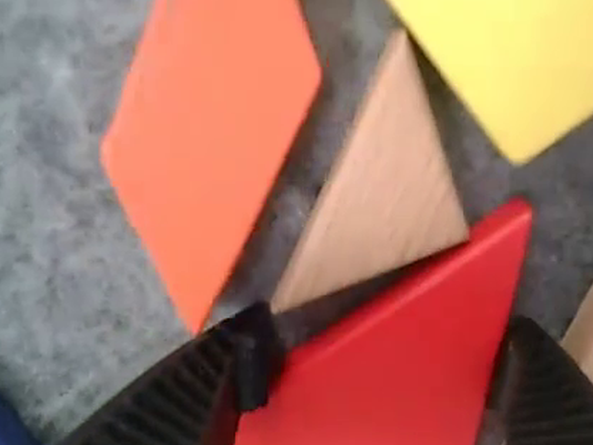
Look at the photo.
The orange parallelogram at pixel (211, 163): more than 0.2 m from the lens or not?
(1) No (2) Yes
1
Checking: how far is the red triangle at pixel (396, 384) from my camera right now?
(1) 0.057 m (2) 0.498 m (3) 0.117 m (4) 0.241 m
3
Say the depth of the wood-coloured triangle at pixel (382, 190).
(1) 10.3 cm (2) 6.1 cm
1
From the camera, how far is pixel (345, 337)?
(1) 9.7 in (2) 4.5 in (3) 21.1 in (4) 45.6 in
2
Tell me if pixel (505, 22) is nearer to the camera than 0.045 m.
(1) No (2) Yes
1
